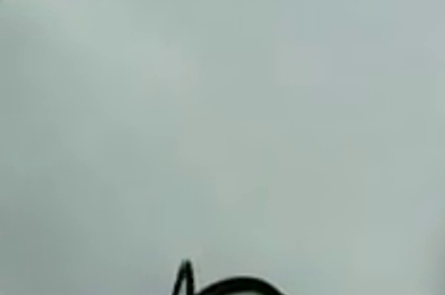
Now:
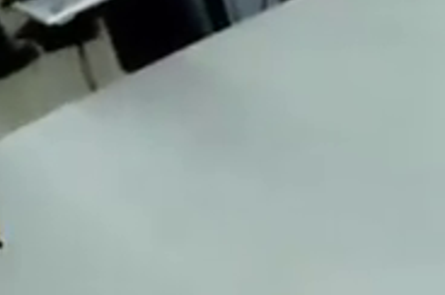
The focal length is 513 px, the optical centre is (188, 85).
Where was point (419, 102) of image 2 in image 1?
out of view
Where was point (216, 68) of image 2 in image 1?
out of view
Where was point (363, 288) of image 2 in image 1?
out of view
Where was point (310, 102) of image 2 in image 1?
out of view
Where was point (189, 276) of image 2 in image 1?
[246, 54]
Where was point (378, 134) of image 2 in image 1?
out of view
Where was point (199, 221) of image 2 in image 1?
out of view
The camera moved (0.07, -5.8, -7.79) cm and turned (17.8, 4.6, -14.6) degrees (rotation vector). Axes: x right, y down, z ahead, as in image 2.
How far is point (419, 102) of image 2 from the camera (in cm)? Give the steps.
Match in image 1: out of view, so can't triangulate
Depth by eye ~ 42.3 cm
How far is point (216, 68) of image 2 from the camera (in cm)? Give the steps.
Match in image 1: out of view, so can't triangulate
Depth by eye ~ 62.5 cm
